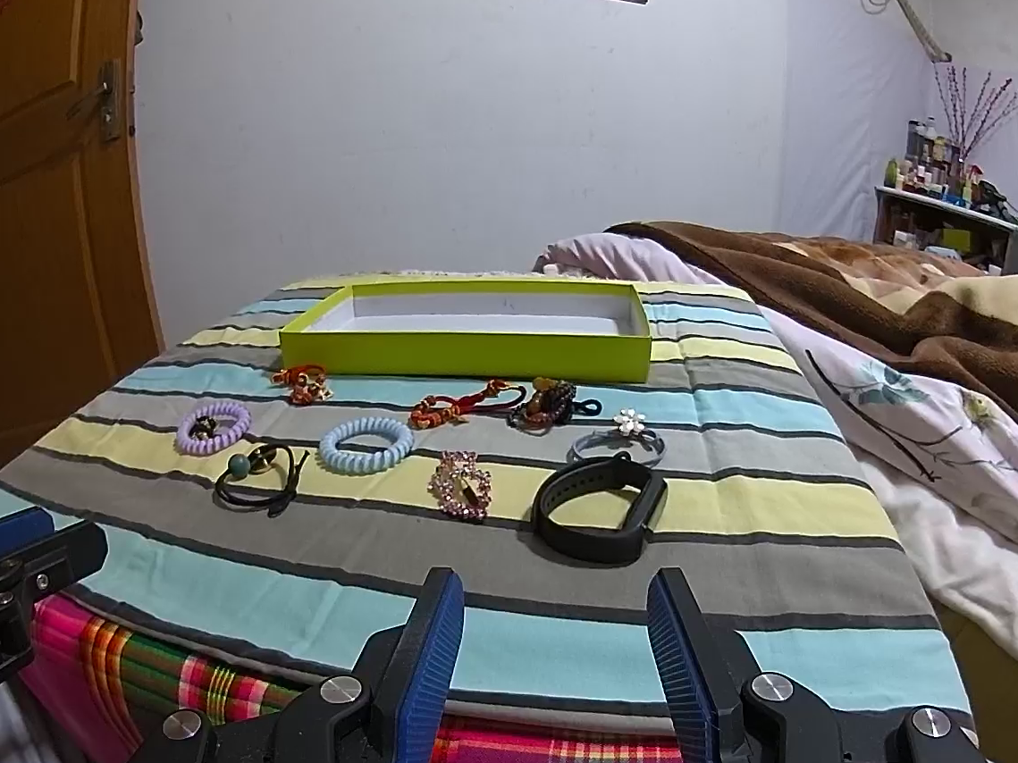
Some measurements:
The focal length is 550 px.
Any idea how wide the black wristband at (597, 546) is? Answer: 0.052 m.
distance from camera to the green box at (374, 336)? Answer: 0.371 m.
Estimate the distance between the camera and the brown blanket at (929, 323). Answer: 0.623 m.
